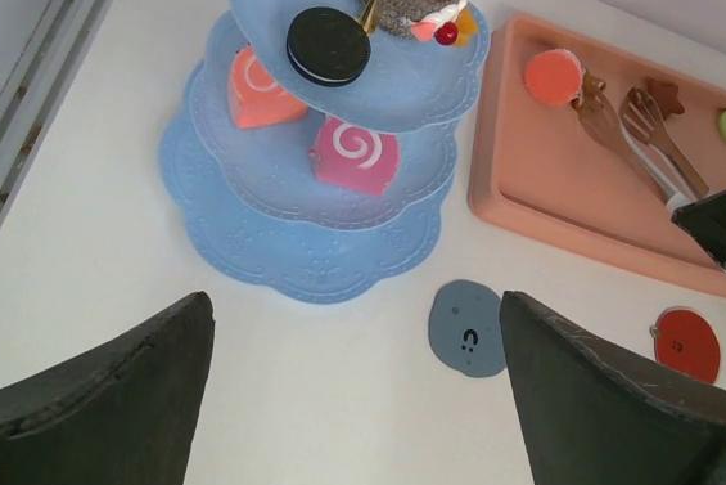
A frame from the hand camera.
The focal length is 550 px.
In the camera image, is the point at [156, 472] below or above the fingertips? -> below
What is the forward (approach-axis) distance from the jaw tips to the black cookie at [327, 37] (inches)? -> 7.6 inches
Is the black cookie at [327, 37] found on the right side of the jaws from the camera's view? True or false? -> false
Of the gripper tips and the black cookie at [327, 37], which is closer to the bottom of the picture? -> the gripper tips
